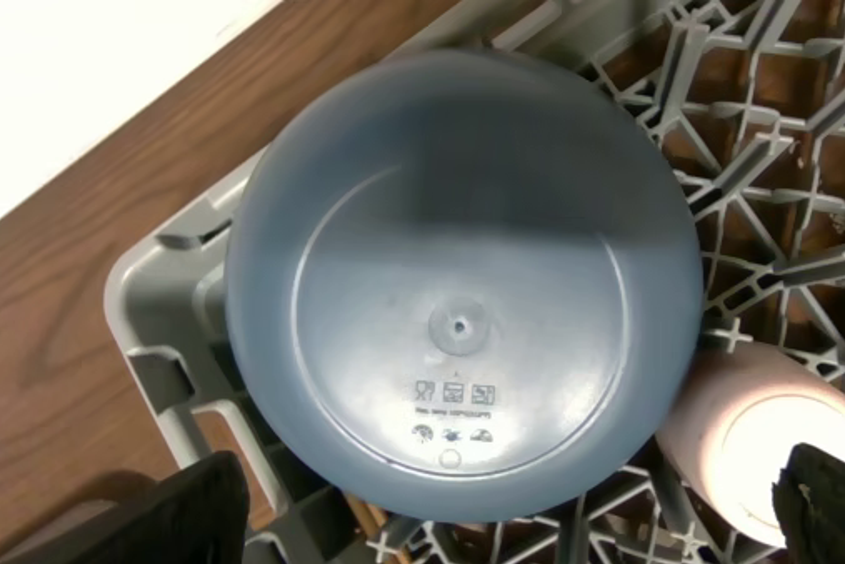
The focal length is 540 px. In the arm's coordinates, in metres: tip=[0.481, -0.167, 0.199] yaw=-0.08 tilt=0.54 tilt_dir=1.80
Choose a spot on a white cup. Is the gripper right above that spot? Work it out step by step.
White cup: at (759, 407)
Spot straight below the gripper: (555, 417)
Error right in the picture ~ 0.068 m
Error up in the picture ~ 0.006 m
Picture right, in the arm's axes = (cos(yaw), sin(yaw)) = (cos(-0.08), sin(-0.08)) = (0.997, -0.080)
Picture up, in the arm's axes = (-sin(yaw), cos(yaw)) = (0.080, 0.997)
Move = error right * picture right + error up * picture up = 0.068 * (0.997, -0.080) + 0.006 * (0.080, 0.997) = (0.068, 0.001) m
New position = tip + move = (0.481, -0.167) + (0.068, 0.001) = (0.549, -0.166) m
Length of the move = sqrt(0.068**2 + 0.001**2) = 0.068 m
Lined up (within 0.02 m)? 0.068 >= 0.02, so no
